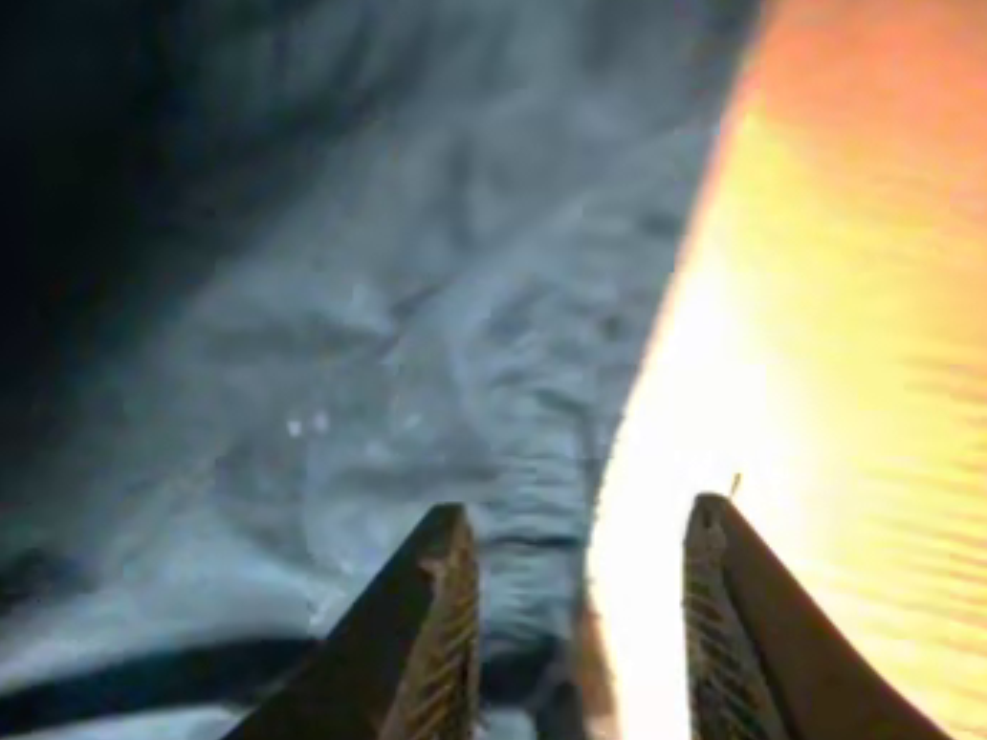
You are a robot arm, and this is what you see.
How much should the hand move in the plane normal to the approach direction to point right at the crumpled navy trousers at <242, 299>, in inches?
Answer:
Left 2.9 inches and down 1.0 inches
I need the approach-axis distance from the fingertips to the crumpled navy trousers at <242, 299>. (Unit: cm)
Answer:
10.7 centimetres
